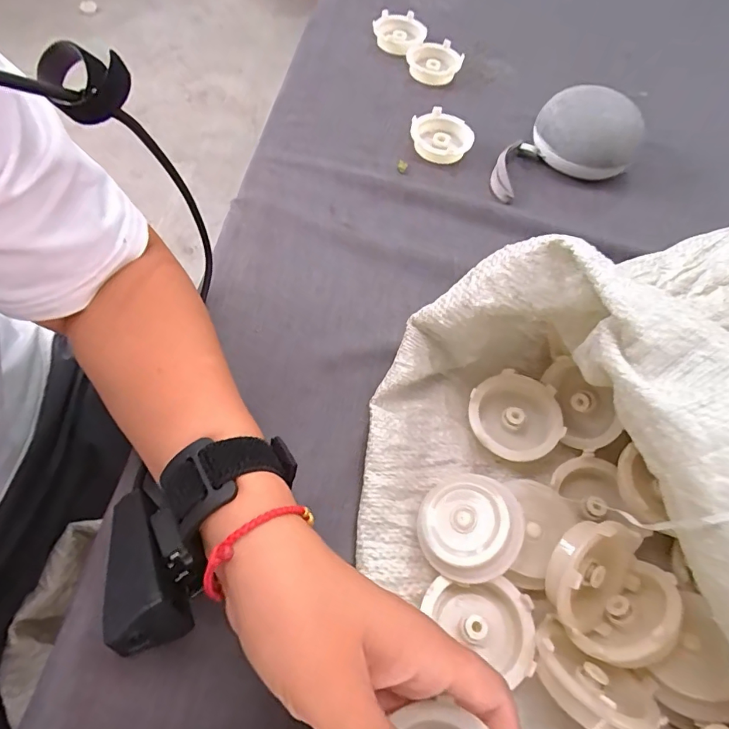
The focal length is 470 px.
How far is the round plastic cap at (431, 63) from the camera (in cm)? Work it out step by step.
Edge pixels: (405, 58), (464, 58)
Actual size: about 6.3 cm
Size in the image = 464 - 405 = 59 px
Depth = focal length * actual size / size in the image = 470 * 6.3 / 59 = 50.2 cm
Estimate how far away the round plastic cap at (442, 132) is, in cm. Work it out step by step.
Edge pixels: (410, 135), (474, 135)
Actual size: about 6.0 cm
Size in the image = 474 - 410 = 64 px
Depth = focal length * actual size / size in the image = 470 * 6.0 / 64 = 44.1 cm
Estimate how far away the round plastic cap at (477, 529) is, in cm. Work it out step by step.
Edge pixels: (470, 473), (470, 584)
Actual size: about 6.0 cm
Size in the image = 584 - 473 = 111 px
Depth = focal length * actual size / size in the image = 470 * 6.0 / 111 = 25.4 cm
